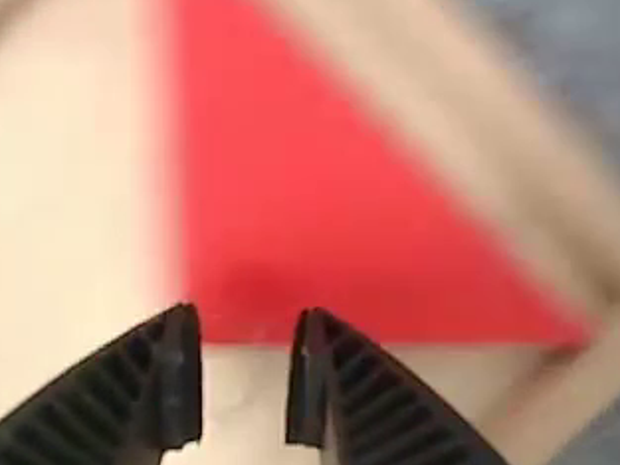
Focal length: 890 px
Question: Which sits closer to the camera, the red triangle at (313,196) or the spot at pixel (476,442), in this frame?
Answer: spot at pixel (476,442)

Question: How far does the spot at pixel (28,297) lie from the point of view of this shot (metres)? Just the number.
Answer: 0.141

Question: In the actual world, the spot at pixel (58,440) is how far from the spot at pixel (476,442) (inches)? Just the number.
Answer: 1.8

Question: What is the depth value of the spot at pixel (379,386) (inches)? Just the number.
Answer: 4.4

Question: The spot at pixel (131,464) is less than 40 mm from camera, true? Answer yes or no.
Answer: No

